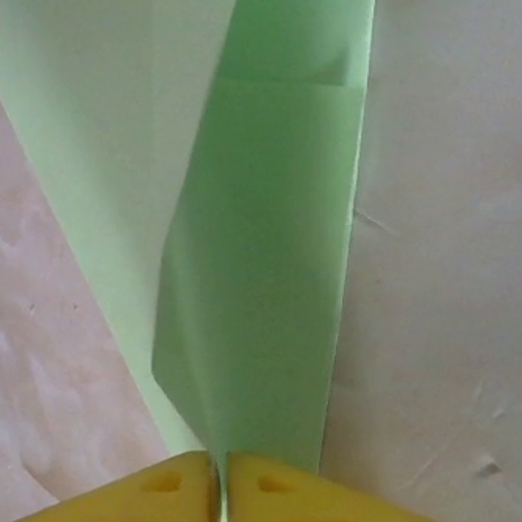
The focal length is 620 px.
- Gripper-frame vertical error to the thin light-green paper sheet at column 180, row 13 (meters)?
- 0.063 meters up
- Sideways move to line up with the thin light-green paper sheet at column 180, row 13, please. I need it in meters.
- 0.007 meters to the left
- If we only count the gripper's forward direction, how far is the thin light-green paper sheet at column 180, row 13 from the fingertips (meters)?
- 0.042 meters
